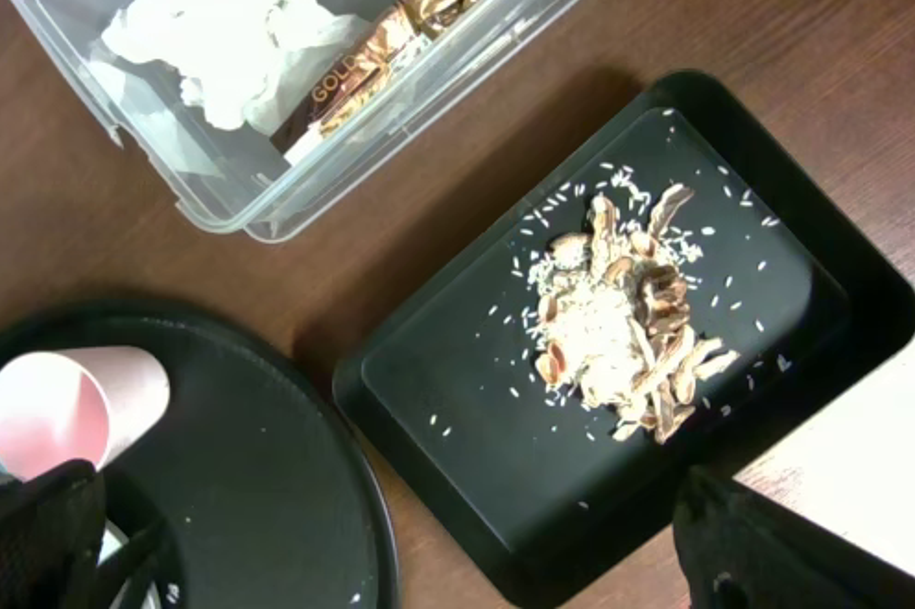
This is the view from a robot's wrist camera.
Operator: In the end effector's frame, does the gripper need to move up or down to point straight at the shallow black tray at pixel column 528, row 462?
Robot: down
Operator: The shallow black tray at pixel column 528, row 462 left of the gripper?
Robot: no
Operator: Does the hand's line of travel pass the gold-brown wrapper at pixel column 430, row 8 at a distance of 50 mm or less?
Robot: no
